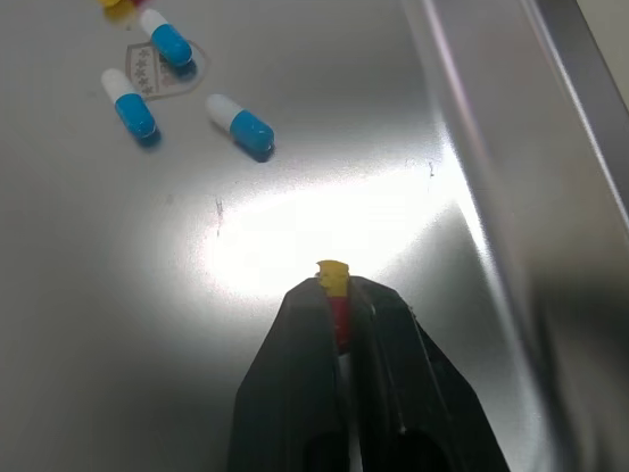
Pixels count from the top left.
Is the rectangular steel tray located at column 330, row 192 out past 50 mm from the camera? yes
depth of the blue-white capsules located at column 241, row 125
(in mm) Maybe 116 mm.
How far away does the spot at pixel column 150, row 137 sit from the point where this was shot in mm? 123 mm, roughly.
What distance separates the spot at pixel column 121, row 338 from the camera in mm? 105 mm.
